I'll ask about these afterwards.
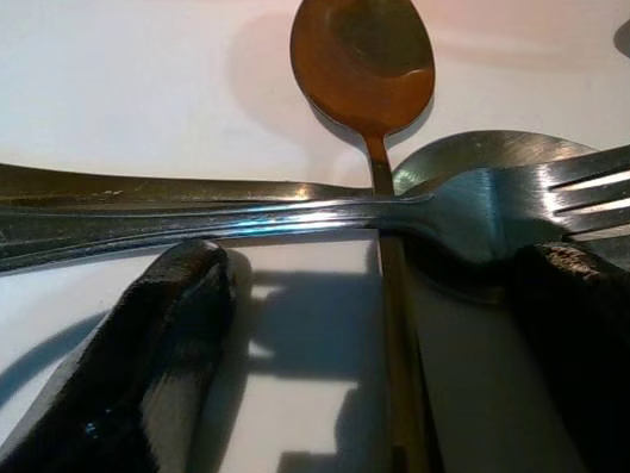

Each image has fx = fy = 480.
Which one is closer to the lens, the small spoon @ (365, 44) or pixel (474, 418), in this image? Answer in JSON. {"estimate": "pixel (474, 418)"}
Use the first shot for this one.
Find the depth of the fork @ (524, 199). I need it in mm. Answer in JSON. {"estimate_mm": 103}
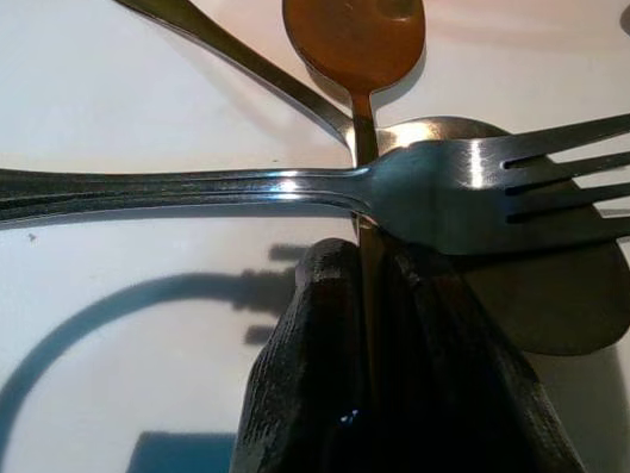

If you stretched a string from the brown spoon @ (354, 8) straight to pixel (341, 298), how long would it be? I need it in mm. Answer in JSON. {"estimate_mm": 92}
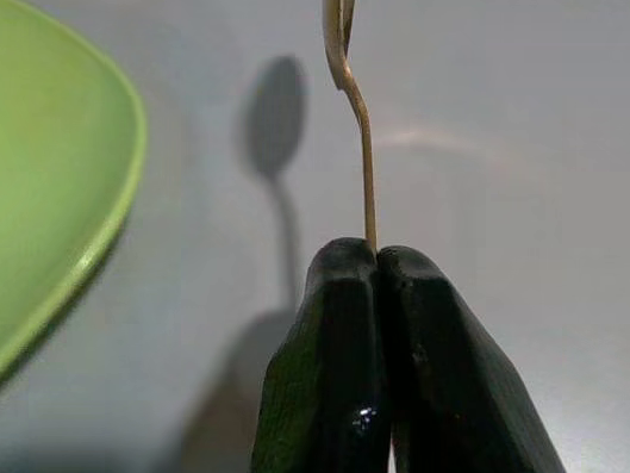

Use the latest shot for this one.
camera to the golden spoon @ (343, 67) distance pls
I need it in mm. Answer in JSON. {"estimate_mm": 124}
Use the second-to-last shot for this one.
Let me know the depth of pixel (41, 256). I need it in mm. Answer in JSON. {"estimate_mm": 112}
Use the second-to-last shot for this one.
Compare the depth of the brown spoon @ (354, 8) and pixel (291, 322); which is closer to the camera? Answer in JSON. {"estimate": "pixel (291, 322)"}
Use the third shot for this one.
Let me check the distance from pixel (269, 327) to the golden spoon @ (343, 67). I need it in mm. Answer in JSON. {"estimate_mm": 68}
